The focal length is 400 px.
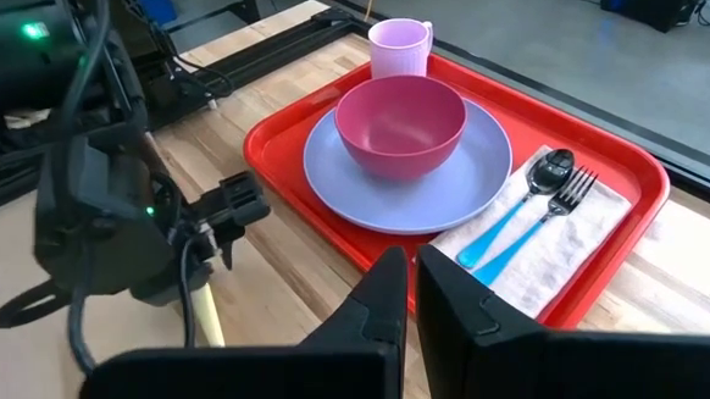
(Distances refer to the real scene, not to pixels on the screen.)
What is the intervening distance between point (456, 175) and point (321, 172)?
0.166 metres

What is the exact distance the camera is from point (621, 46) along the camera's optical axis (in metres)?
2.288

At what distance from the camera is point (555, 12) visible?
2.649 m

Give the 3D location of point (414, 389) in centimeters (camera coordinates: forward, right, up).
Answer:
(33.7, 5.1, -16.3)

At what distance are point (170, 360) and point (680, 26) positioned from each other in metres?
3.337

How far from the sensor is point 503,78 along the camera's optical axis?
2.161 metres

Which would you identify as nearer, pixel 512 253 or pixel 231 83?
pixel 512 253

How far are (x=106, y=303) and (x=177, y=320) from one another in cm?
8.4

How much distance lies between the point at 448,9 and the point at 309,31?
2.415 m

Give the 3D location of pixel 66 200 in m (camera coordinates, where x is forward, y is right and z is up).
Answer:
(0.196, -0.141, -0.001)

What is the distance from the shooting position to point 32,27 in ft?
0.685

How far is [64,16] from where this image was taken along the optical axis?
0.213m

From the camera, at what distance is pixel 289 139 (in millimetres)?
559

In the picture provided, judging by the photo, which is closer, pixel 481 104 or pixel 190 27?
pixel 481 104

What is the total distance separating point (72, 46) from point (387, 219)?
1.038 ft

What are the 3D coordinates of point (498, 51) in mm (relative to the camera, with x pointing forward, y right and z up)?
(2351, 872, 897)

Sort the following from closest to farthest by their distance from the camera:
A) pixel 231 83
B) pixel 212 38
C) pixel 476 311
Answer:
1. pixel 476 311
2. pixel 231 83
3. pixel 212 38

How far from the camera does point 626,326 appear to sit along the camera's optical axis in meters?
0.356

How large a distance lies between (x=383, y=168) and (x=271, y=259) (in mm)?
157

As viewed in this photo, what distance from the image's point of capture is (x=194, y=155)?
558 mm

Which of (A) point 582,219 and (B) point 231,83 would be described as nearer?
(A) point 582,219

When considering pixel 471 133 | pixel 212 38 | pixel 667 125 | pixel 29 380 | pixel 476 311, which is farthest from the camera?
pixel 212 38

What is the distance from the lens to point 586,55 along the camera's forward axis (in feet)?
7.378
